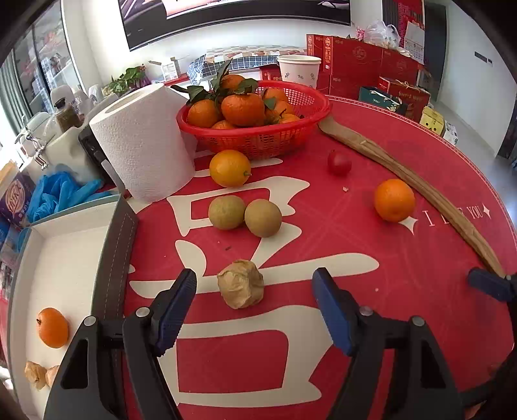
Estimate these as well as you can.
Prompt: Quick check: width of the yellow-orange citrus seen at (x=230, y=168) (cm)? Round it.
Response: 4

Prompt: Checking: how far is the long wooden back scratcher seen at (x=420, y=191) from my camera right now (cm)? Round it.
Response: 15

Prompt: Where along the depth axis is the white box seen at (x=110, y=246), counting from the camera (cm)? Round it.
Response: 12

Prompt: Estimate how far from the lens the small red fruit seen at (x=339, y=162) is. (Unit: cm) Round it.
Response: 16

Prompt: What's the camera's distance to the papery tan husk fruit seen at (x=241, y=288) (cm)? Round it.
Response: 10

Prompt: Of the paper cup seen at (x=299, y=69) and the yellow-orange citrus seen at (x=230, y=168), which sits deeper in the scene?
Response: paper cup

